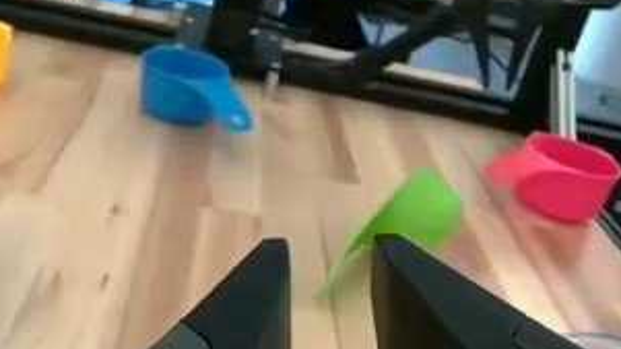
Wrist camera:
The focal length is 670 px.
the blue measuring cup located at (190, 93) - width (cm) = 8.7
